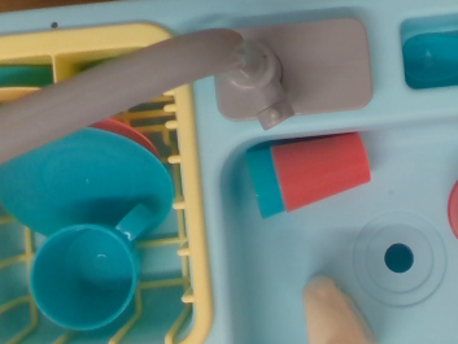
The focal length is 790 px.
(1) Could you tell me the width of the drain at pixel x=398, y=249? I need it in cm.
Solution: About 5.6 centimeters
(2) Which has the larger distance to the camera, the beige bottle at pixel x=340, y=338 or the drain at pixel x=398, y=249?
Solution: The drain
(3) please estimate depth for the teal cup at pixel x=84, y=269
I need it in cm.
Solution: About 48.3 centimeters
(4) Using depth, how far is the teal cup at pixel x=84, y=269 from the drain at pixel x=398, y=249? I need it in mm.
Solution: About 192 millimeters
